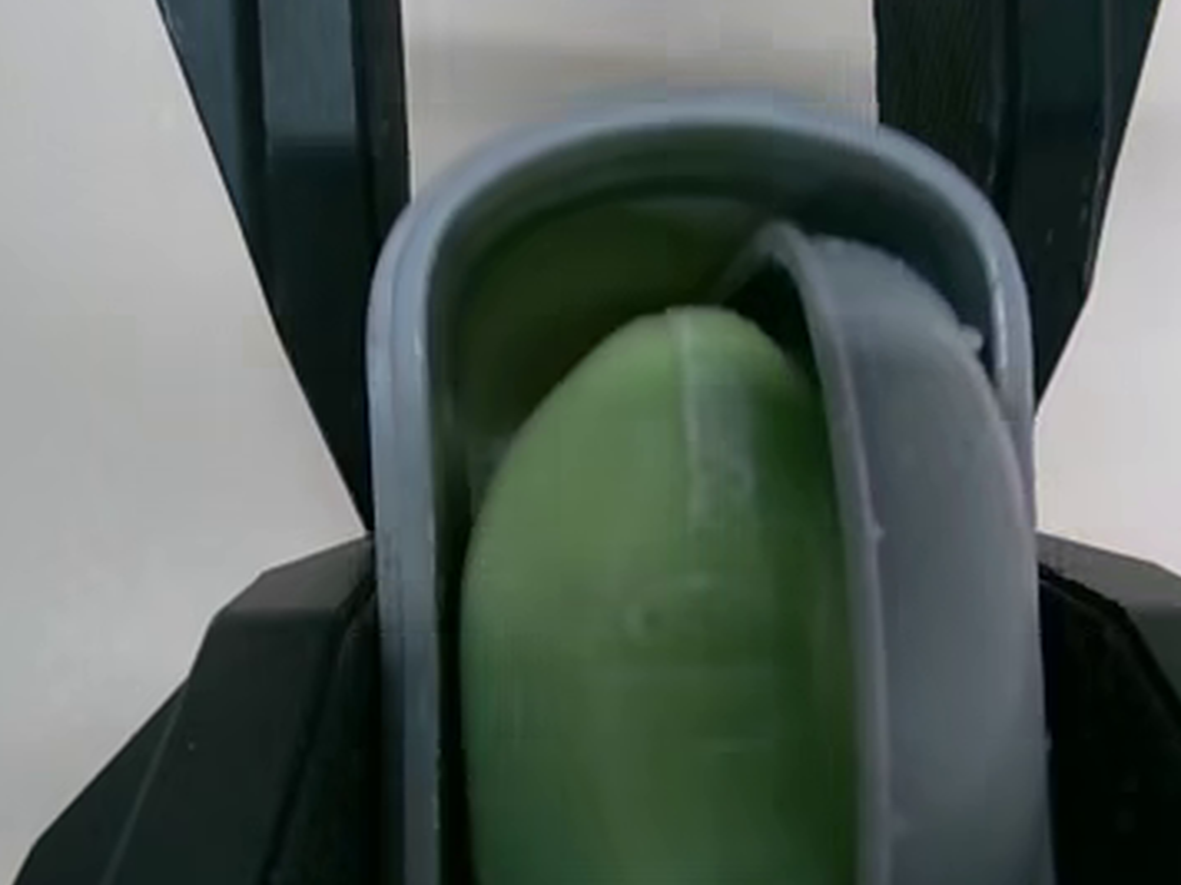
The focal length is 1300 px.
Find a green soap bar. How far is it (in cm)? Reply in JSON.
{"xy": [661, 664], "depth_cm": 6.6}
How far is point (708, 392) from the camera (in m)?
0.068
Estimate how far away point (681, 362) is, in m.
0.070
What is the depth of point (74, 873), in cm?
6.2
